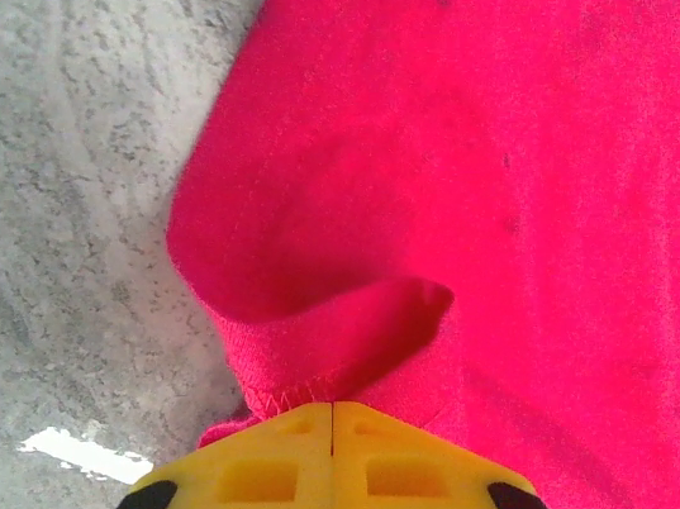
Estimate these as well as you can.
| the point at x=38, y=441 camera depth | 96 mm |
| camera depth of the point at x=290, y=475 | 71 mm |
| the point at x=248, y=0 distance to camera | 95 mm |
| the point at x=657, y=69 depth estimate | 154 mm |
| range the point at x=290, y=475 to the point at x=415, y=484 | 18 mm |
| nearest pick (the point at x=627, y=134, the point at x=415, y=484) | the point at x=415, y=484 |
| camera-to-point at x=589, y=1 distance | 137 mm |
